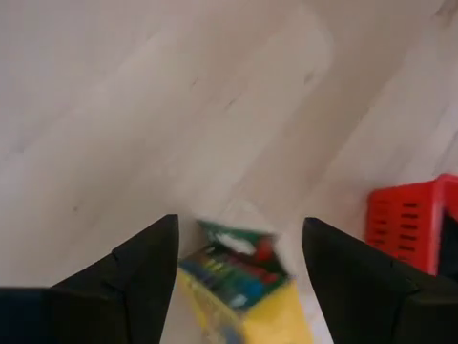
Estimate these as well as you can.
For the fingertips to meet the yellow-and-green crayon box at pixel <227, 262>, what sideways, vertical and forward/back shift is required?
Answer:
left 0.1 centimeters / down 3.7 centimeters / forward 3.4 centimeters
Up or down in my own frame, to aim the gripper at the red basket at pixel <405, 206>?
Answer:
down
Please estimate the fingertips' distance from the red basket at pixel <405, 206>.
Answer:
16.8 centimeters
